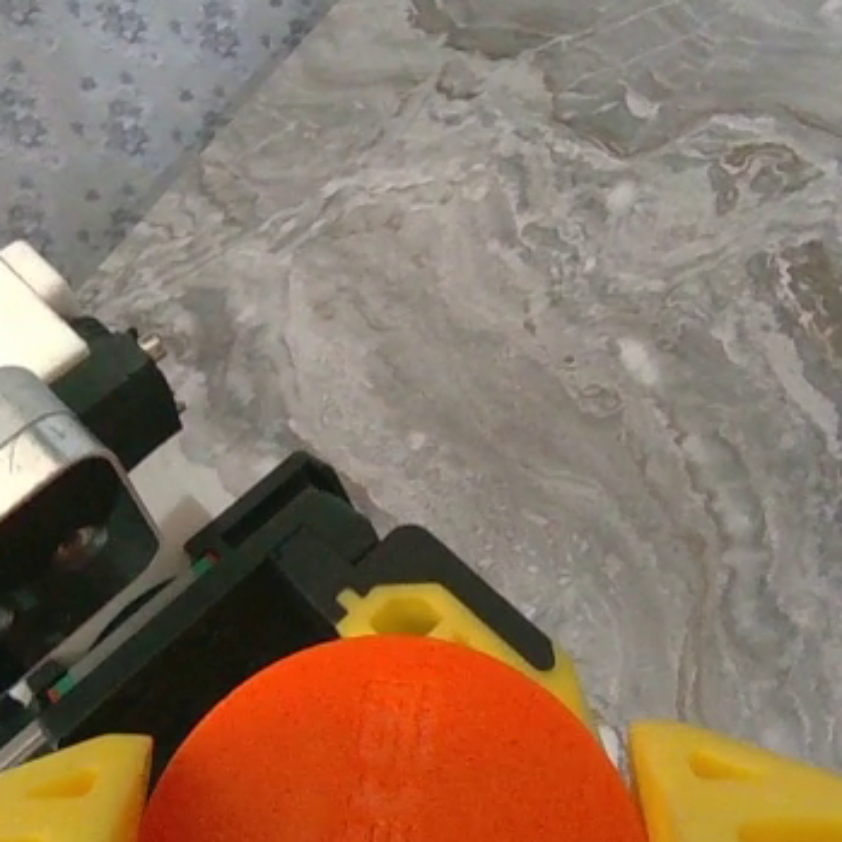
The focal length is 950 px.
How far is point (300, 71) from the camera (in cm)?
74.0
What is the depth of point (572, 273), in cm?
48.8
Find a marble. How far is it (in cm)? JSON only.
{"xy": [715, 300], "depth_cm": 43.8}
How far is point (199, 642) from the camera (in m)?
0.175
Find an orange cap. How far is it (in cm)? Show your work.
Pixel: (387, 819)
Endpoints: (145, 817), (640, 817)
Size in the image = 640 - 145 = 495 px
Physical size ≈ 4.3 cm
Depth = focal length * physical size / size in the image = 950 * 4.3 / 495 = 8.3 cm
